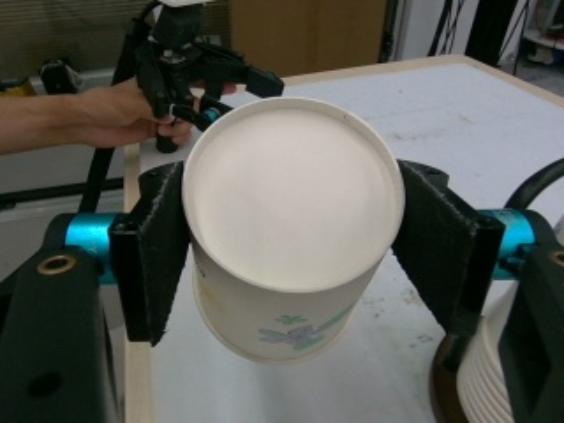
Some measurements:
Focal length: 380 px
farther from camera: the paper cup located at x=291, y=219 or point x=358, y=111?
I think point x=358, y=111.
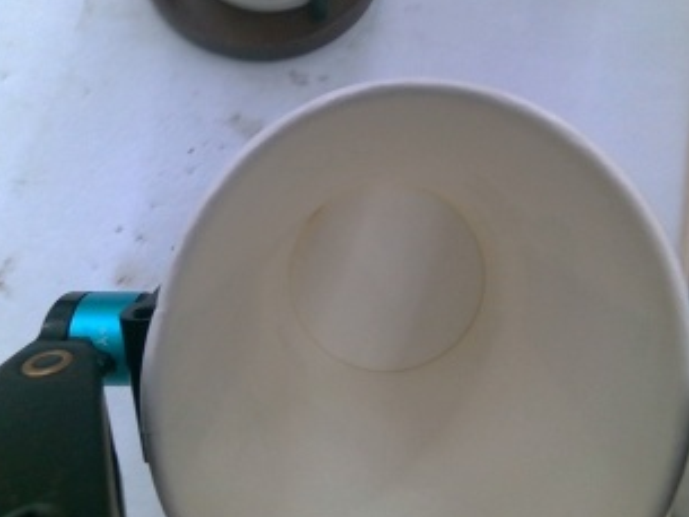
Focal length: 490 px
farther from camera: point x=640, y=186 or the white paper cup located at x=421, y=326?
I think point x=640, y=186.
